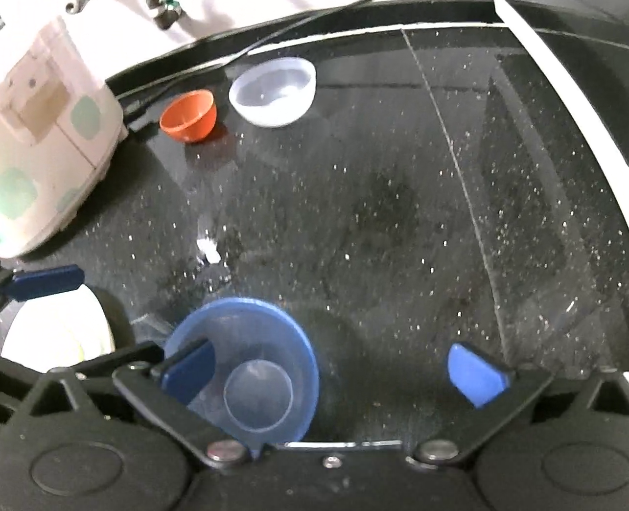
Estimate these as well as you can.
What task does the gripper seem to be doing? Handling containers on a counter
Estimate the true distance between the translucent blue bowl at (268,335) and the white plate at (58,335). 0.247 metres
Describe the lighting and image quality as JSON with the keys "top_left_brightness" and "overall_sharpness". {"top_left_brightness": "overexposed", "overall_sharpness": "slightly soft"}
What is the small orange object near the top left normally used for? It looks like a small bowl or cup, normally used for holding small amounts of food or liquid.
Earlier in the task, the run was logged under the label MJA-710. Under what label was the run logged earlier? The run was logged under the label MJA-710.
